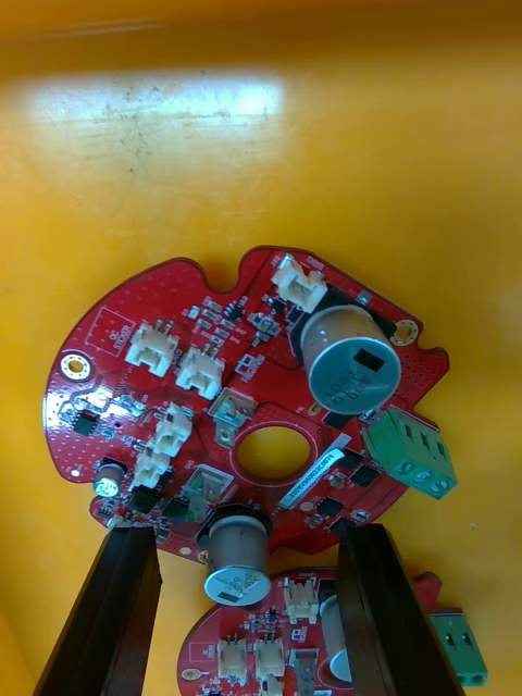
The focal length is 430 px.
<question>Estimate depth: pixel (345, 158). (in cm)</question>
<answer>That's 8.2 cm.</answer>
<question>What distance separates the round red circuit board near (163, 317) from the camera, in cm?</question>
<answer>8.5 cm from the camera.</answer>
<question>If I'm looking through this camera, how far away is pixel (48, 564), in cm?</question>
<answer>14.2 cm or so.</answer>
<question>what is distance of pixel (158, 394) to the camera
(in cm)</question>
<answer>I'd estimate 9.3 cm.</answer>
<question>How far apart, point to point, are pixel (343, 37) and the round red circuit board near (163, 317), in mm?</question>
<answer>Roughly 60 mm.</answer>
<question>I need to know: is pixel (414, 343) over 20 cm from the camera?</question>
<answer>no</answer>
